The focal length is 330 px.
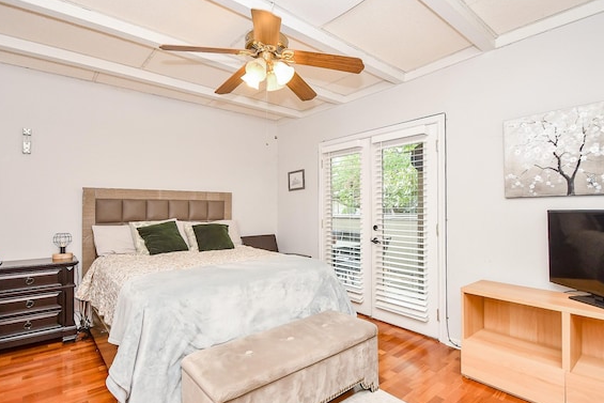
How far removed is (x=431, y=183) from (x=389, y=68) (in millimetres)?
1221

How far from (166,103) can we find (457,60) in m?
3.37

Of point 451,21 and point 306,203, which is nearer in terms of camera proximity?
point 451,21

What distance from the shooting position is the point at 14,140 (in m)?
3.29

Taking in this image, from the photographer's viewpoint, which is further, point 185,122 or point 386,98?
point 185,122

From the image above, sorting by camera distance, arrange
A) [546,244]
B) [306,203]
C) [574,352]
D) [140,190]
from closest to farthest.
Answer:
1. [574,352]
2. [546,244]
3. [140,190]
4. [306,203]

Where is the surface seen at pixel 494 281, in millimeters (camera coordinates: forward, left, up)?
(2690, -1624, -675)

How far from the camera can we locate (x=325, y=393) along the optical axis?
1.98 meters

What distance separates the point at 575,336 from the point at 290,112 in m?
3.86

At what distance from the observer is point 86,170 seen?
3653 mm

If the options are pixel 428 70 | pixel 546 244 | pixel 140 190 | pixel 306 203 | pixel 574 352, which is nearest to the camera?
pixel 574 352

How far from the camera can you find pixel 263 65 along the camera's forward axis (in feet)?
6.76

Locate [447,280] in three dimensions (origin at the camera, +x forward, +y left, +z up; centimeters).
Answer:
(305, -138, -75)

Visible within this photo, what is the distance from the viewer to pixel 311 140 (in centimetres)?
461

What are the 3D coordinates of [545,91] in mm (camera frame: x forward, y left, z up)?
(2436, -1873, 845)

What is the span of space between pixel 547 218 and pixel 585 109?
0.80m

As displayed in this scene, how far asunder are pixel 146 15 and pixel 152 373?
2.44m

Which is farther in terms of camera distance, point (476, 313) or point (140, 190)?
point (140, 190)

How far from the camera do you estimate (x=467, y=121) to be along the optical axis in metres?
2.91

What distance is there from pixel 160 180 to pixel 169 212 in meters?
0.42

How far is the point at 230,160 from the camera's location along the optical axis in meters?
4.73

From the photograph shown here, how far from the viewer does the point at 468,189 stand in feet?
9.50

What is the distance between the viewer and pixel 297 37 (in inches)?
101
